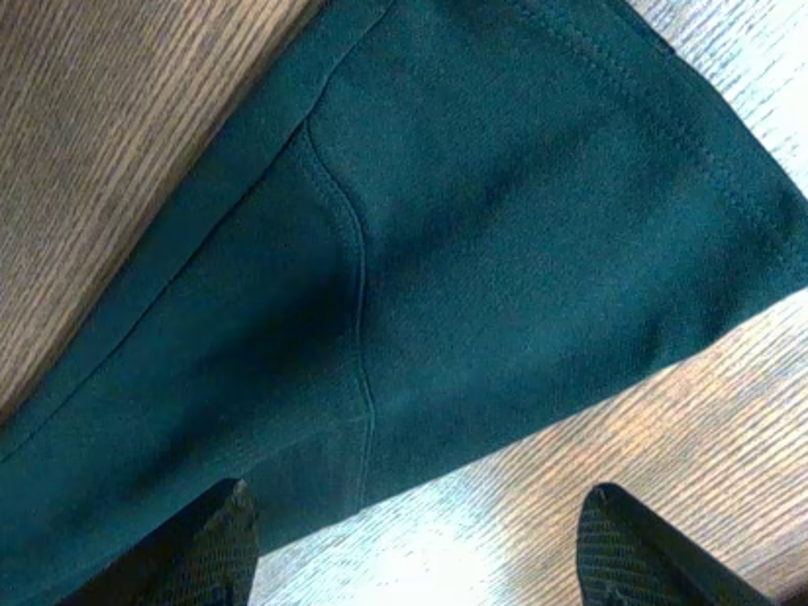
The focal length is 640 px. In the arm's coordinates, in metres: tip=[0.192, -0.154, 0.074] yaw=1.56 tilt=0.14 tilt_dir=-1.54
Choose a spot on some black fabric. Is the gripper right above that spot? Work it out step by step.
Black fabric: pixel (485, 214)
Spot straight below the gripper: (461, 279)
Error right in the picture ~ 0.006 m
Error up in the picture ~ 0.018 m
Picture right, in the arm's axes = (cos(yaw), sin(yaw)) = (cos(1.56), sin(1.56)) = (0.011, 1.000)
Picture up, in the arm's axes = (-sin(yaw), cos(yaw)) = (-1.000, 0.011)
Move = error right * picture right + error up * picture up = 0.006 * (0.011, 1.000) + 0.018 * (-1.000, 0.011) = (-0.018, 0.006) m
Target = tip + move = (0.192, -0.154) + (-0.018, 0.006) = (0.174, -0.148) m
Length of the move = sqrt((-0.018)**2 + 0.006**2) = 0.019 m
Lined up (within 0.02 m)? 0.019 < 0.02, so yes
